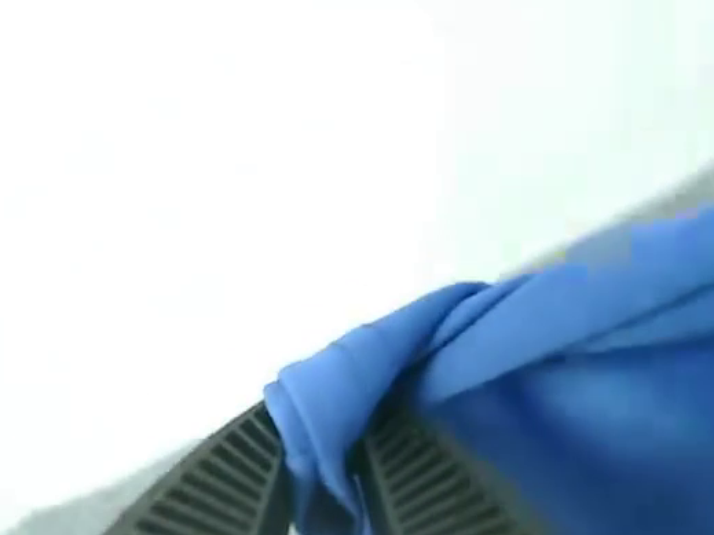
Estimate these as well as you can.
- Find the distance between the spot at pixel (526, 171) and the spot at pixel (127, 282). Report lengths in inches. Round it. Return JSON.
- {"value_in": 13}
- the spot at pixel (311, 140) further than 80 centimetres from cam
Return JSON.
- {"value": false}
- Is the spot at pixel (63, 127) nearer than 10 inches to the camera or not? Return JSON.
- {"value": false}
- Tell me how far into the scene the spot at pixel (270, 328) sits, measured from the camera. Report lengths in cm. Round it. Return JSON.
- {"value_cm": 55}
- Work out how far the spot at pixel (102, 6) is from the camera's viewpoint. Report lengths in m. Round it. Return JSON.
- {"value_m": 0.39}
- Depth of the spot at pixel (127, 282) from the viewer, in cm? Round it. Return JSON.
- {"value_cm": 50}
